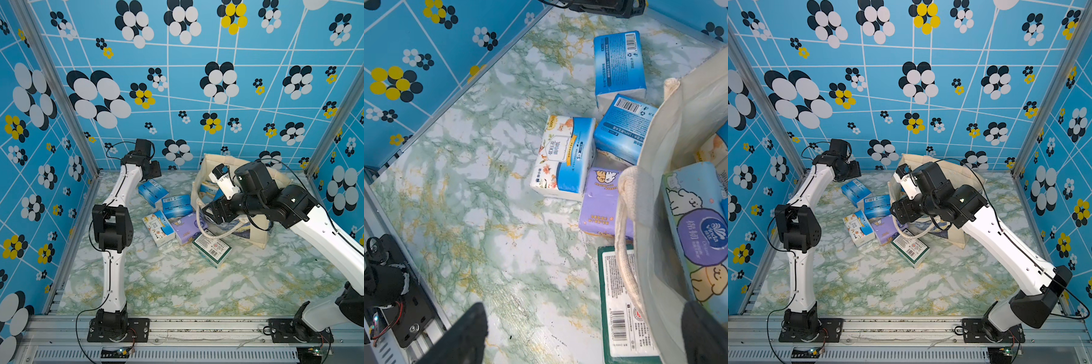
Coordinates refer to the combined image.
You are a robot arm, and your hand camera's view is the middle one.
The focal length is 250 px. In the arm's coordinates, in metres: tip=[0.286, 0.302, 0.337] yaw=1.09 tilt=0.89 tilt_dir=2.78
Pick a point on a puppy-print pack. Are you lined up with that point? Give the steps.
Puppy-print pack: at (703, 242)
Where the gripper would land if lowered vertically: (608, 299)
Error right in the image ≈ 0.099 m
Error up in the image ≈ 0.050 m
Image right, in the arm's axes = (cos(yaw), sin(yaw)) = (cos(1.09), sin(1.09)) = (0.462, 0.887)
Image up, in the arm's axes = (-sin(yaw), cos(yaw)) = (-0.887, 0.462)
Move = error right × image right + error up × image up = 0.099 × (0.462, 0.887) + 0.050 × (-0.887, 0.462) = (0.001, 0.111) m
Goal = tip + move = (0.286, 0.302) + (0.001, 0.111) = (0.287, 0.413) m
Length of the move = √(0.001² + 0.111²) = 0.111 m
Lined up (within 0.02 m)? 0.111 ≥ 0.02, so no
